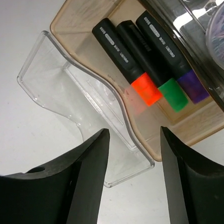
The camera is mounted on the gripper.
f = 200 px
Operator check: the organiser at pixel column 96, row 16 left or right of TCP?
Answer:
Left
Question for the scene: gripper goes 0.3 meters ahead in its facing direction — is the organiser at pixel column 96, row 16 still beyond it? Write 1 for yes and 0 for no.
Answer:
0
